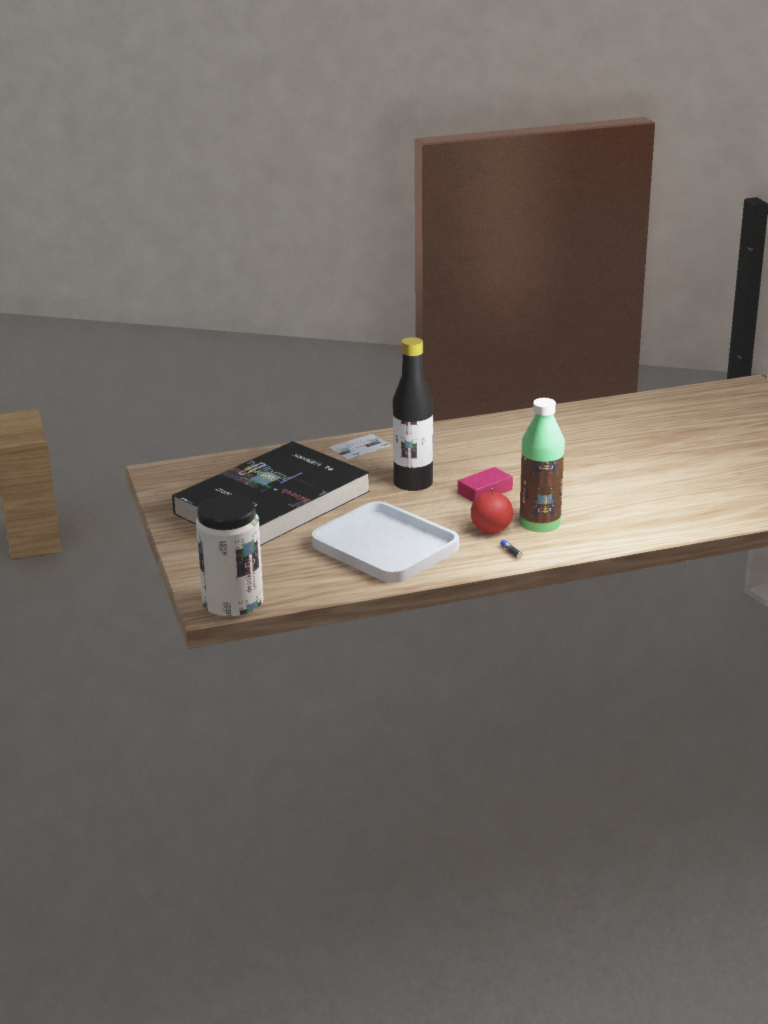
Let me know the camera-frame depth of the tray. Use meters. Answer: Around 2.19 metres
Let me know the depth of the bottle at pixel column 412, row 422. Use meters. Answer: Around 2.28 metres
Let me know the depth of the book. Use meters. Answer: Around 2.28 metres
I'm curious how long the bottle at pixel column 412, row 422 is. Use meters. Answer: Around 0.24 metres
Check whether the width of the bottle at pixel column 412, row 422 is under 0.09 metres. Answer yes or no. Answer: Yes
